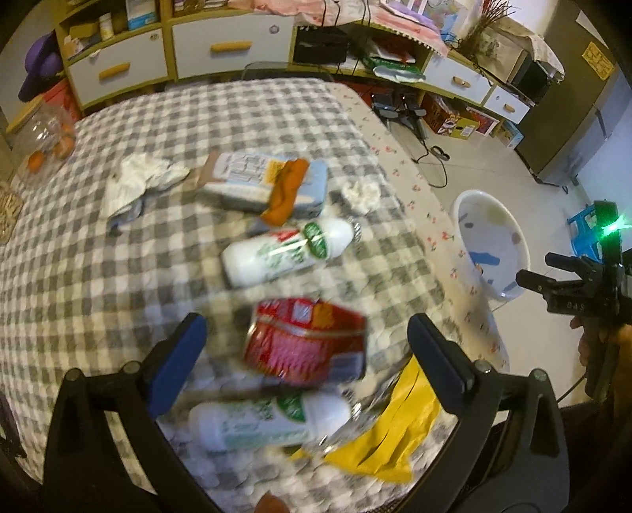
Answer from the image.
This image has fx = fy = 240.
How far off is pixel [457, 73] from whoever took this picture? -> about 69.7cm
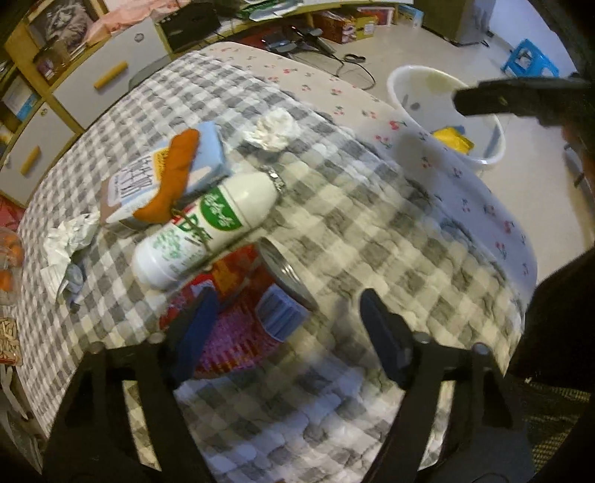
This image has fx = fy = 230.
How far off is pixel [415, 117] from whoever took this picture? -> about 32.4cm
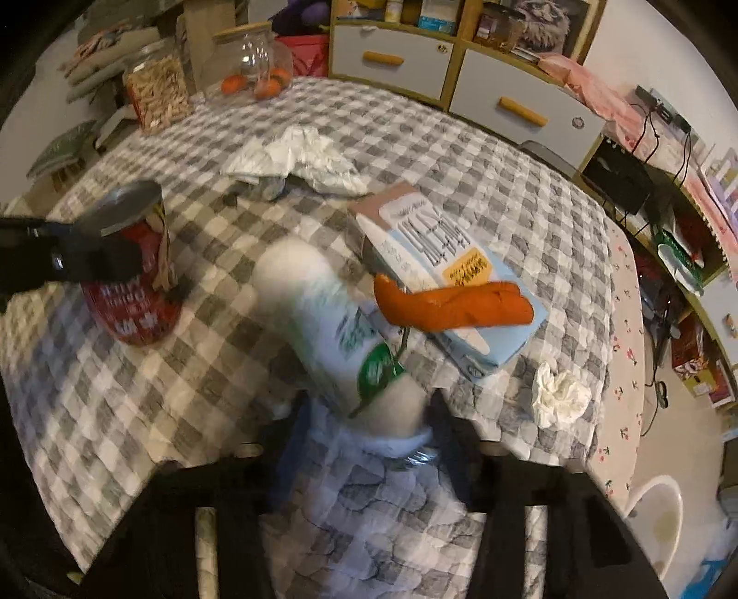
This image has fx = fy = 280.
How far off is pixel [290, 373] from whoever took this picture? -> about 14.1cm
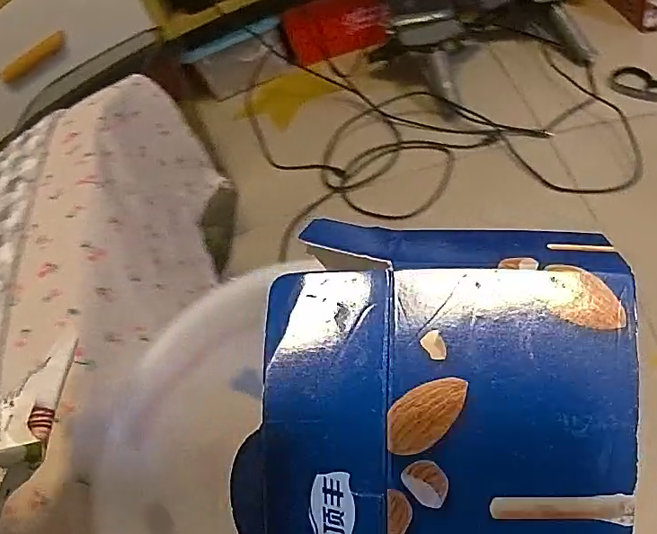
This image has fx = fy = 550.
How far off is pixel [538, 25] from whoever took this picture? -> about 76.4cm
